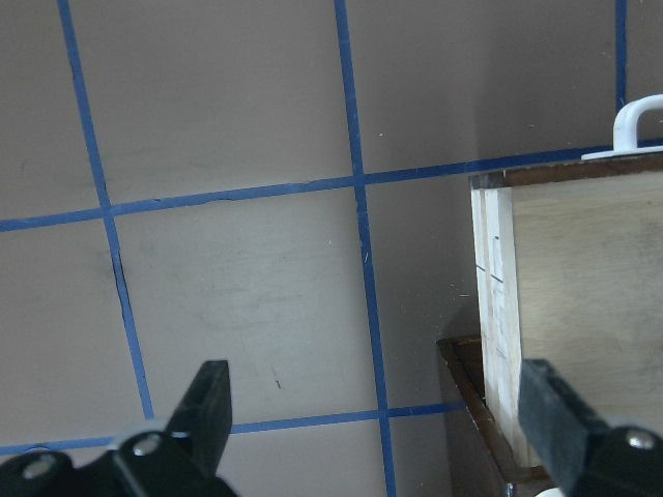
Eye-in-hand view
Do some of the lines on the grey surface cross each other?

Yes, some of the lines cross each other.

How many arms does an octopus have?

Eight

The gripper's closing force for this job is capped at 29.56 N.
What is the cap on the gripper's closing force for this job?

The closing force is capped at 29.56 N.

For this image, is pixel (638, 109) less than 400 mm away from the camera? Return a boolean.

true

What's the z-distance of the point at (497, 311) from the camera? Give it in millimeters.

about 307 mm

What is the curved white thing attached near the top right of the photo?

A handle

Taking pixel (541, 350) as the reference, how far behind it is pixel (311, 344) in depth? Give it in millimeters.

about 130 mm

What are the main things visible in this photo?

Taped grey surface, wooden box-like object, white handle, black gripper fingers

Is the separation between pixel (502, 315) and the camera under 200 mm? Return a boolean.

false

